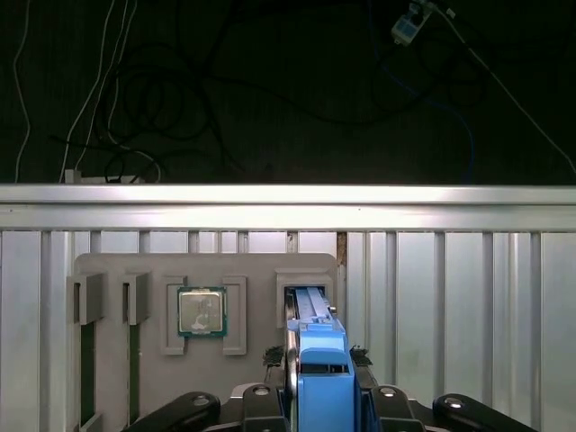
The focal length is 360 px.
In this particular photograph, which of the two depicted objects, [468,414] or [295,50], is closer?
[468,414]

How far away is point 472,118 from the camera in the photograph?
113.3cm

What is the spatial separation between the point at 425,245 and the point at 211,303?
17.5cm

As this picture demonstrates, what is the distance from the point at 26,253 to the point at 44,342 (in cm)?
7.3

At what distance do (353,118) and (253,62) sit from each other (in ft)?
1.189

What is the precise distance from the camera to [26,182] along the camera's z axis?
1133mm

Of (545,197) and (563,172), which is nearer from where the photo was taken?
(545,197)

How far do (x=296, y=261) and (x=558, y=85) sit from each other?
130.5 cm

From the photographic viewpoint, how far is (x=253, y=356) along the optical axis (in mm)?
277

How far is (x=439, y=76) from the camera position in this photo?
44.48 inches

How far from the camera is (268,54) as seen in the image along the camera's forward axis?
112.2 centimetres

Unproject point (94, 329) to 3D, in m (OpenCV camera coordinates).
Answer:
(-0.151, 0.085, 0.274)

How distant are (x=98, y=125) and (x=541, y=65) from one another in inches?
56.62

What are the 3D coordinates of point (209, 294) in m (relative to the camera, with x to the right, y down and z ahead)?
(-0.059, 0.056, 0.266)

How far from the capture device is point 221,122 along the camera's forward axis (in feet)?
3.695

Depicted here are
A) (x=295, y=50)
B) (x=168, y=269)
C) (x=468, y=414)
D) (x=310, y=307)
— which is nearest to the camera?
(x=468, y=414)

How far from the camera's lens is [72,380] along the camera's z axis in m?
0.276

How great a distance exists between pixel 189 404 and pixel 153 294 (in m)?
0.188

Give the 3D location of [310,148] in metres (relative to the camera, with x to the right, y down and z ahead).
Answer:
(0.073, -0.229, 1.128)

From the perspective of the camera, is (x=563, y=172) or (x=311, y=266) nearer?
(x=311, y=266)

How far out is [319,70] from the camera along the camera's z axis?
1124 mm

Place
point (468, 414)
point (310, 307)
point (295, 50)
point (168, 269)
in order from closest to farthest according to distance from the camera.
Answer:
point (468, 414)
point (310, 307)
point (168, 269)
point (295, 50)

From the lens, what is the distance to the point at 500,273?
290 millimetres
